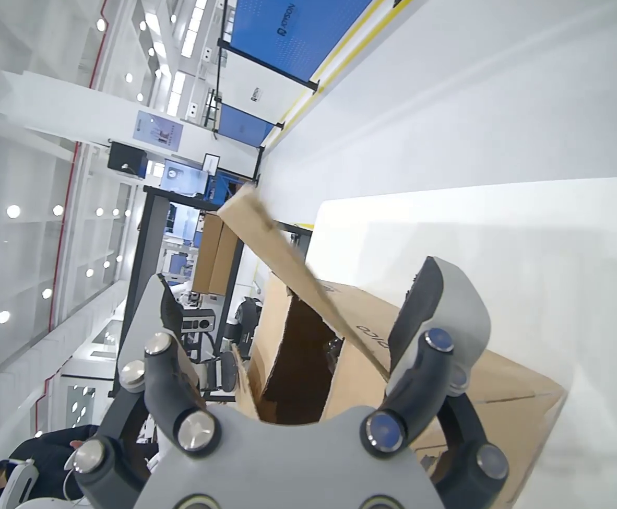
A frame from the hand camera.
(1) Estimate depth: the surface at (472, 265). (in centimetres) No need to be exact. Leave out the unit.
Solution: 27
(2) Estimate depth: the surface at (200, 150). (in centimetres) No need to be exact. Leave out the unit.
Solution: 328
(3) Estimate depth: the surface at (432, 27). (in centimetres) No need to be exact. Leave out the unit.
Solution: 127
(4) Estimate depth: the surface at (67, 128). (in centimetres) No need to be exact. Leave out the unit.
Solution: 281
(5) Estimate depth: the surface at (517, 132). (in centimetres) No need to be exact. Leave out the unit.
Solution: 81
